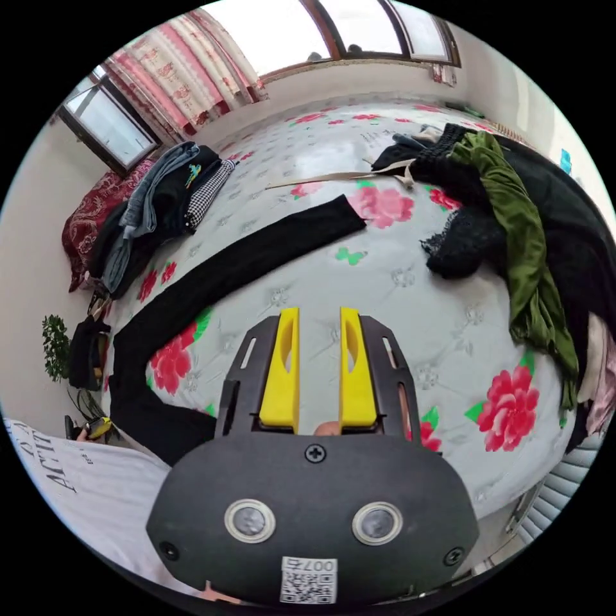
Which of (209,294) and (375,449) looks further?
(209,294)

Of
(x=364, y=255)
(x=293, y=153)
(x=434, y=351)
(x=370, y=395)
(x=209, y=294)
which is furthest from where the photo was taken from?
(x=293, y=153)

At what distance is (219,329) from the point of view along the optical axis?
1.119 feet

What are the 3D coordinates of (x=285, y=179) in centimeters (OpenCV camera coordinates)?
(-7.4, -42.9, 47.6)

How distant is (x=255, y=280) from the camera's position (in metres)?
0.356

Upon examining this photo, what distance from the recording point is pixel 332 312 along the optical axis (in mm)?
284

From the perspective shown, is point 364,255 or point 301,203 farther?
point 301,203

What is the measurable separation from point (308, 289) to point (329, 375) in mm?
147

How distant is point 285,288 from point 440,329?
269 mm

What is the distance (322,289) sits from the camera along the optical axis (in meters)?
0.303

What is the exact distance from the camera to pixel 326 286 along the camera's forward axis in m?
0.303

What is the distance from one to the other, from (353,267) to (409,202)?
0.222 meters

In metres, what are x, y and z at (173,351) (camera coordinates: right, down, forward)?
(-0.341, 0.092, 0.373)

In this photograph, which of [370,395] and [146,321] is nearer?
[370,395]

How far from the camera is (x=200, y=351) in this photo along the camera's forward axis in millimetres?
340

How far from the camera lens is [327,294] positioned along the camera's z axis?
0.977 feet

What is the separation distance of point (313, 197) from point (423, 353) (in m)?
0.421

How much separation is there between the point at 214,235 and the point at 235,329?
0.345 metres

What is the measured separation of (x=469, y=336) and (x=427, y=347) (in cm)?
7.5

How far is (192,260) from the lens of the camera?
1.574 feet

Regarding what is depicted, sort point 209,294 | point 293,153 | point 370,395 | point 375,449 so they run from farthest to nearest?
point 293,153, point 209,294, point 370,395, point 375,449

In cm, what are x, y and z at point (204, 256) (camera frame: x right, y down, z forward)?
(-30.6, -17.1, 46.0)

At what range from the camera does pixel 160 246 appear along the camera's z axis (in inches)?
25.31
